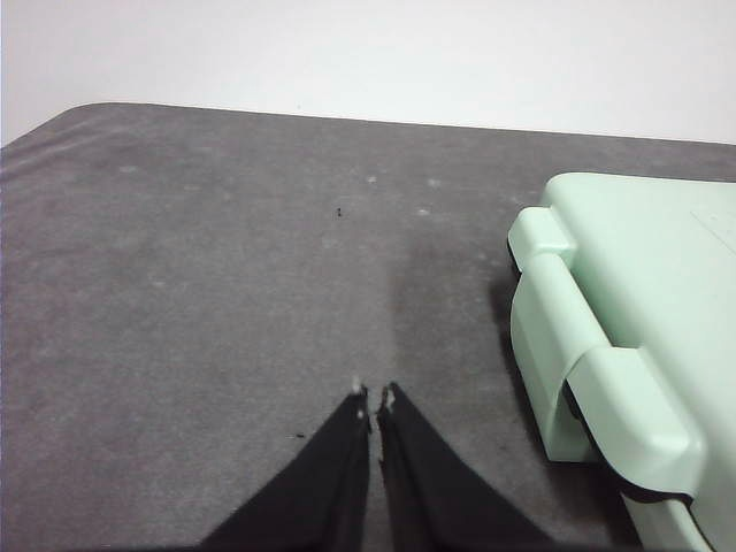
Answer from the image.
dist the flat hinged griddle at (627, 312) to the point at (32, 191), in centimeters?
Around 46.6 cm, point to point.
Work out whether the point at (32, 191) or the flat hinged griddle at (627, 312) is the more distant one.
Probably the point at (32, 191).
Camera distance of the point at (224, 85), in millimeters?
Looks like 660 mm.
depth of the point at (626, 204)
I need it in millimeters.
Looks like 296 mm.
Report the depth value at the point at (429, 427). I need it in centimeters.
Looks like 9.8 cm.
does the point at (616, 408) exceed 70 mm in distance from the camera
Yes.
